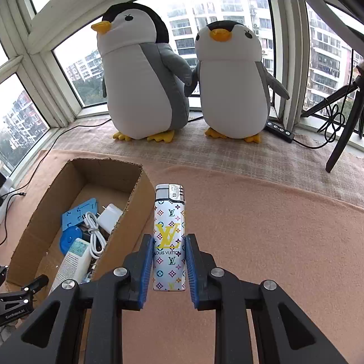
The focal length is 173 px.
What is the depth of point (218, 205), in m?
0.223
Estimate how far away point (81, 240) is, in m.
0.212
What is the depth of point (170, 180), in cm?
26.6
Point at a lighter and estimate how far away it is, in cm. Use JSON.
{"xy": [170, 238], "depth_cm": 11.1}
